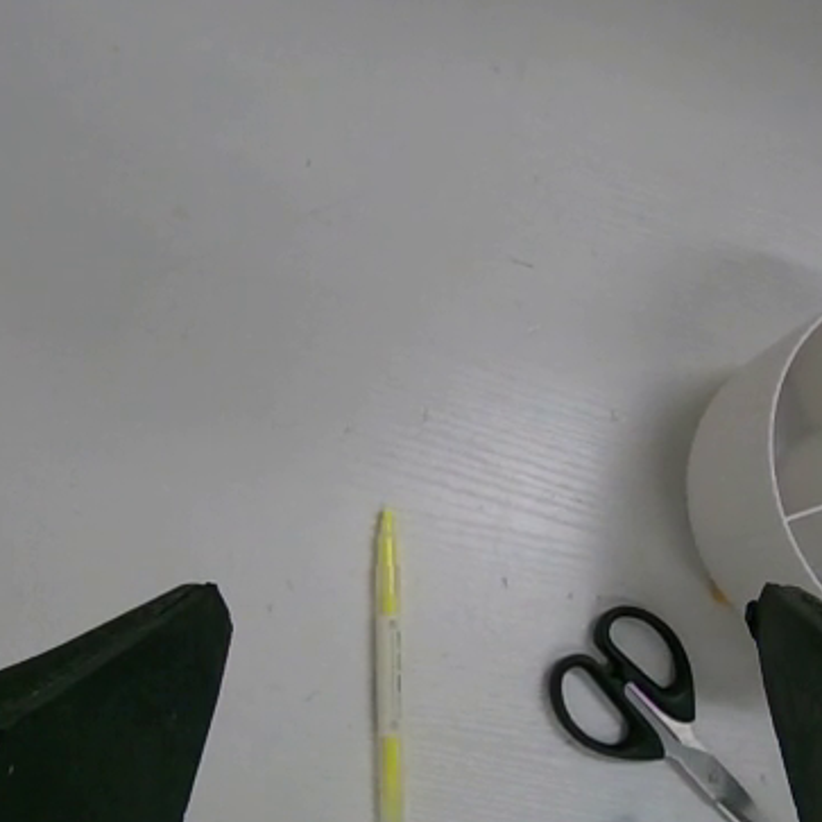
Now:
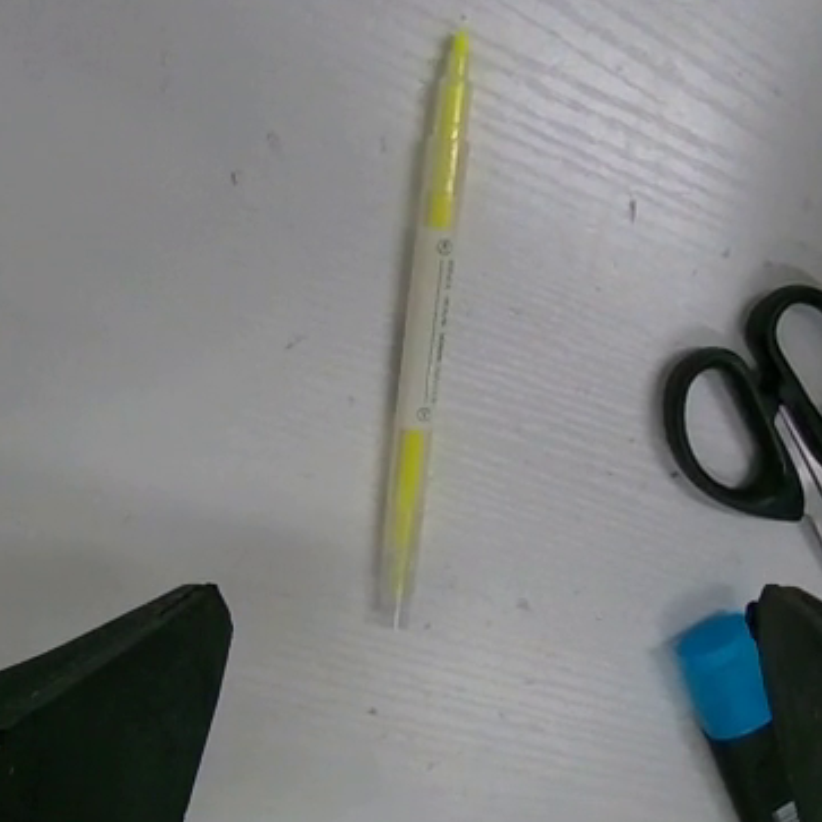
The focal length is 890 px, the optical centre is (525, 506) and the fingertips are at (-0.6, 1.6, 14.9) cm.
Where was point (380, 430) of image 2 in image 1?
[370, 742]
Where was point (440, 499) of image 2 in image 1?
[414, 781]
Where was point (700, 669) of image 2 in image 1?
out of view
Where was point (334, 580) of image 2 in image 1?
out of view
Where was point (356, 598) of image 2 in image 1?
out of view
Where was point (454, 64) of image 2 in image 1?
[384, 525]
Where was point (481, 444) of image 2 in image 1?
[435, 741]
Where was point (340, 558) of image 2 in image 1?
out of view
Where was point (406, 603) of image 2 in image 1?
out of view
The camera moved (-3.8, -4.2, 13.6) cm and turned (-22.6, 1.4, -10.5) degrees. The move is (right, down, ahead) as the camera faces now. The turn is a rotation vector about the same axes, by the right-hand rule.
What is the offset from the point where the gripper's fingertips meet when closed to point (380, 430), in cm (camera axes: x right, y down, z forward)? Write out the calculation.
Same point in image 1: (370, 742)
Lens distortion: small
Corrected for the turn = (370, 742) rotated by (22.6, -1.4, 10.5) degrees = (343, 353)
Parallax in y = 353 - 430 = -77 px
Pixels from centre = 353 - 506 = -153 px
Depth = (focal length * move down - pixels from centre * move ahead) / parallax = (890 * (-4.2) - (-153) * 13.6) / (-77) = (-3738 - (-2080.8)) / (-77) = -1657.2 / (-77) = 21.5 cm
Right of the camera = (x - centre x) * depth / focal length = (380 - 525) * 21.5 / 890 = -3.5 cm
Down from the camera = (y - centre y) * depth / focal length = (430 - 506) * 21.5 / 890 = -1.8 cm
Offset = (right, down, depth) - fingertips = (-3.5, -1.8, 21.5) - (-0.6, 1.6, 14.9) = (-2.9, -3.4, 6.6) cm
Is that point where the fingertips would close? no
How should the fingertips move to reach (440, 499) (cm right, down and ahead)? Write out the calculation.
Same point in image 1: (414, 781)
Lens distortion: small
Corrected for the turn = (414, 781) rotated by (22.6, -1.4, 10.5) degrees = (381, 398)
Parallax in y = 398 - 499 = -101 px
Pixels from centre = 398 - 506 = -108 px
Depth = (focal length * move down - pixels from centre * move ahead) / parallax = (890 * (-4.2) - (-108) * 13.6) / (-101) = (-3738 - (-1468.8)) / (-101) = -2269.2 / (-101) = 22.5 cm
Right of the camera = (x - centre x) * depth / focal length = (440 - 525) * 22.5 / 890 = -2.1 cm
Down from the camera = (y - centre y) * depth / focal length = (499 - 506) * 22.5 / 890 = -0.2 cm
Offset = (right, down, depth) - fingertips = (-2.1, -0.2, 22.5) - (-0.6, 1.6, 14.9) = (-1.5, -1.8, 7.6) cm
Is that point where the fingertips would close? no
